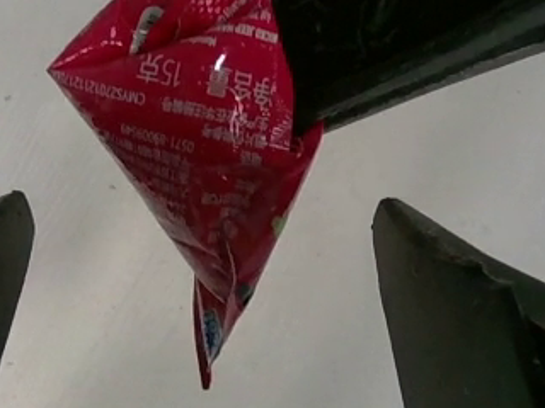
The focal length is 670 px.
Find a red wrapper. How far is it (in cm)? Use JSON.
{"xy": [177, 77], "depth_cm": 11.1}
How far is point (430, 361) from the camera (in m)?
0.11
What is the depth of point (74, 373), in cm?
32.4
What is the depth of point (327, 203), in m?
0.37
